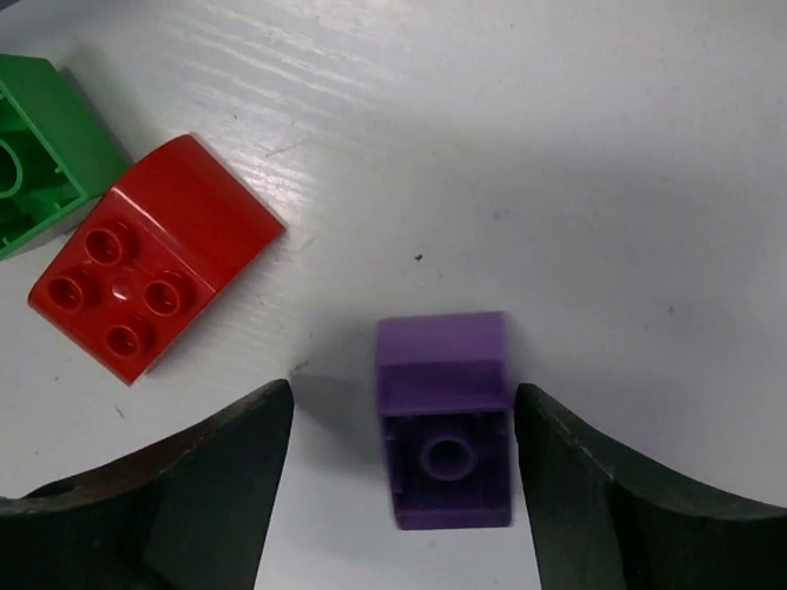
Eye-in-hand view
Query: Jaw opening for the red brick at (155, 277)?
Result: approx. 30 millimetres
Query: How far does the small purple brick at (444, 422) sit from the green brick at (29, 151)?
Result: approx. 108 millimetres
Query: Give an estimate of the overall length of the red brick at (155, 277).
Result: approx. 56 millimetres
